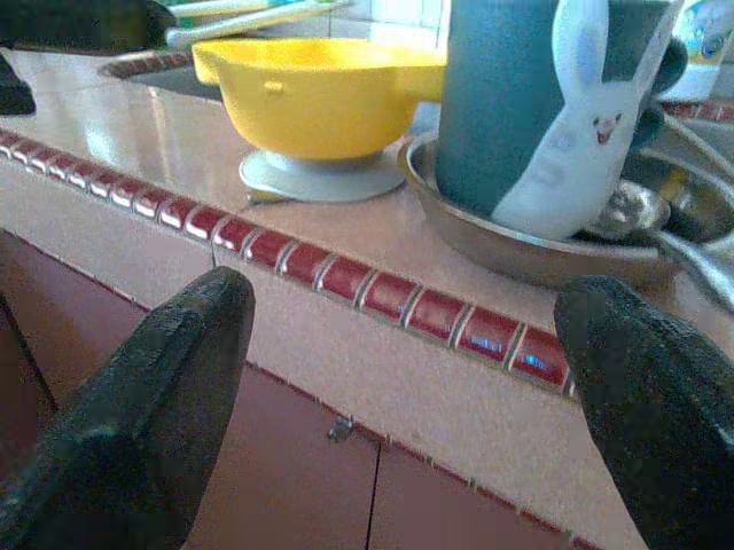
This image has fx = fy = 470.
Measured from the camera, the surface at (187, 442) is 6.4 centimetres away.
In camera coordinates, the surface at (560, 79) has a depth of 14.9 centimetres.
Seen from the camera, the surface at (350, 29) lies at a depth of 73.3 centimetres.
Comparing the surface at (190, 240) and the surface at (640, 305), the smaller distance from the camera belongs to the surface at (640, 305).
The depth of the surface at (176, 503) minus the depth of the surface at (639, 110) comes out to -9.8 centimetres.
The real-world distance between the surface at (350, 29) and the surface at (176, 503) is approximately 78.7 centimetres.
